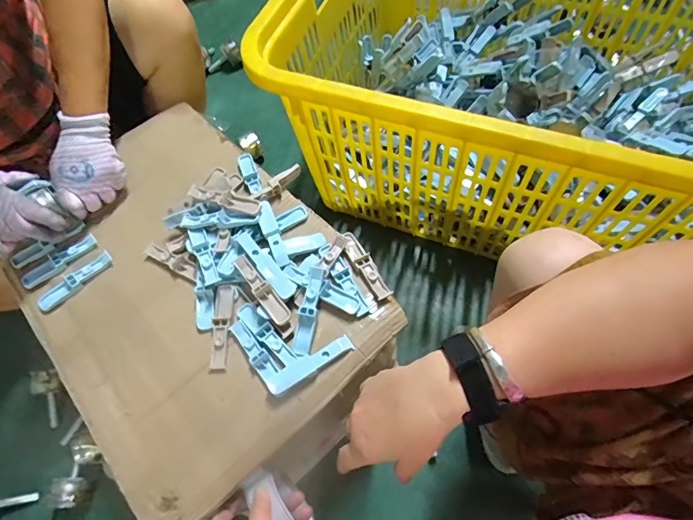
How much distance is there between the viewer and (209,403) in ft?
1.51

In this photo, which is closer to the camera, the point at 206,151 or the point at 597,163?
the point at 597,163

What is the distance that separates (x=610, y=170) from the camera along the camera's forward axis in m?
0.46

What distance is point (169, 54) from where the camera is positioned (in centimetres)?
66.9

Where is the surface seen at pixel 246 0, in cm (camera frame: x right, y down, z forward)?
(-36.9, -95.4, 154.0)

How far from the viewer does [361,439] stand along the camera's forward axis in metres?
0.34

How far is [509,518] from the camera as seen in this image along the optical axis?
0.63m

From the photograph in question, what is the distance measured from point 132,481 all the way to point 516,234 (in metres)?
0.64

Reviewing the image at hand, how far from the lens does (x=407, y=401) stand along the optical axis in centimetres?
31.1

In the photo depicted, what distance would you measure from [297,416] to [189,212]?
294 mm

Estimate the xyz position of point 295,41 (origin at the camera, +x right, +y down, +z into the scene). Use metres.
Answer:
(-0.085, -0.367, 0.701)

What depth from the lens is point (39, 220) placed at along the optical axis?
507 mm

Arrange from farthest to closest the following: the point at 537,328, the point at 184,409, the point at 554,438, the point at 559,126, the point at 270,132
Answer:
the point at 270,132
the point at 559,126
the point at 184,409
the point at 554,438
the point at 537,328

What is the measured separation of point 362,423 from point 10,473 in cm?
76.3

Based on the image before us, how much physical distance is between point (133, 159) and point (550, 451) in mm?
672

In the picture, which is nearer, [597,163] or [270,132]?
[597,163]

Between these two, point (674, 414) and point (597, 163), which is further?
point (597, 163)

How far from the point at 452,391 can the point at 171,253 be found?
0.41 m

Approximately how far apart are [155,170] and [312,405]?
1.420 feet

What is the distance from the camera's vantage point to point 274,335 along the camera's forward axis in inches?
18.73

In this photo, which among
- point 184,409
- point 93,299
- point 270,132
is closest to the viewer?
point 184,409

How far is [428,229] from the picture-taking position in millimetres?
839

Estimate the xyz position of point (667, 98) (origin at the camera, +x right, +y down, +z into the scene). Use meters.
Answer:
(0.648, -0.326, 0.845)
